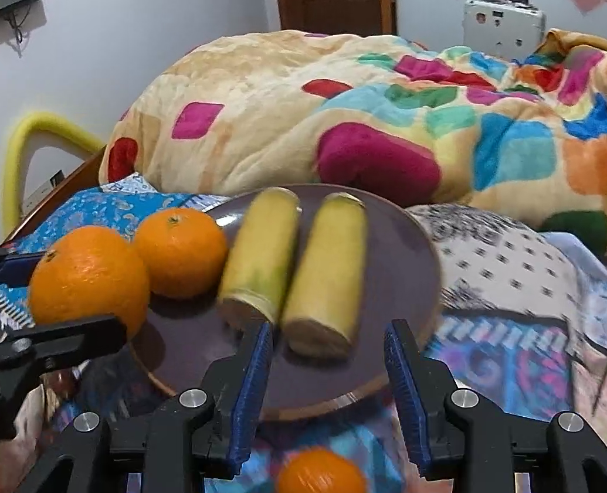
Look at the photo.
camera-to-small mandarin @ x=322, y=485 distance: 4 inches
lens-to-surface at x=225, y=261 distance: 9 inches
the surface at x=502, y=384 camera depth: 6 inches
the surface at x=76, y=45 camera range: 42 inches
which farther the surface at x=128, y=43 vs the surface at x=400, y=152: The surface at x=128, y=43
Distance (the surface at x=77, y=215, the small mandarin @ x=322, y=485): 15 inches
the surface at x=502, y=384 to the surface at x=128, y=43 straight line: 70 inches
